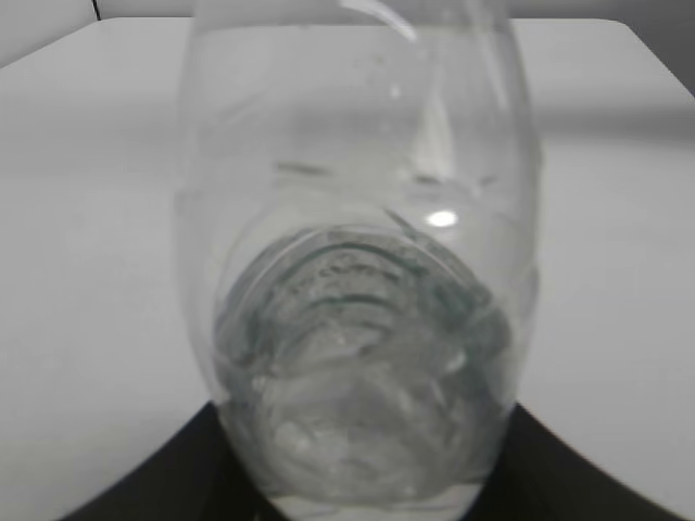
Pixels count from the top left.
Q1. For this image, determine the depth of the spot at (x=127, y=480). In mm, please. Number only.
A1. 75

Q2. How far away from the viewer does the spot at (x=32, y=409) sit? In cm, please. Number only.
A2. 17.9

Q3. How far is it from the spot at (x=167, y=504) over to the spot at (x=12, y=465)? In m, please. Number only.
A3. 0.127

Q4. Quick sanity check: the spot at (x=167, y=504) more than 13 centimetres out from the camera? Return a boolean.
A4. False

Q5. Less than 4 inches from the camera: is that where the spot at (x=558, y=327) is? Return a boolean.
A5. False

